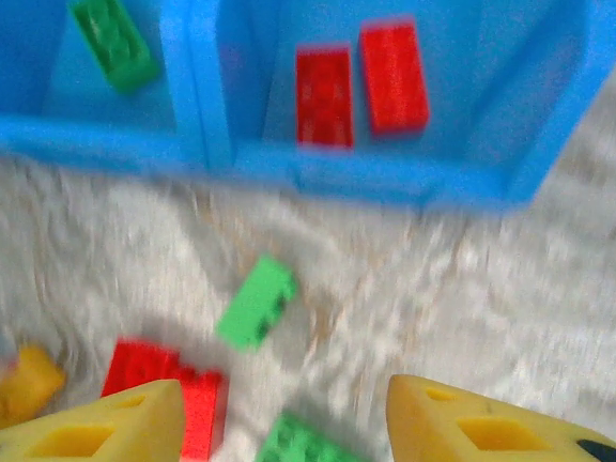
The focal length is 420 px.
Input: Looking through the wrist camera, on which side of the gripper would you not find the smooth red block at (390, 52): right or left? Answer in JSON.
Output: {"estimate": "left"}
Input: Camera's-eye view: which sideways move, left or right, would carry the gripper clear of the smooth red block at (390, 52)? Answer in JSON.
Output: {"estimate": "left"}
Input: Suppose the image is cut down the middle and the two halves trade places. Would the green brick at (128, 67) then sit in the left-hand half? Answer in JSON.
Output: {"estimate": "no"}
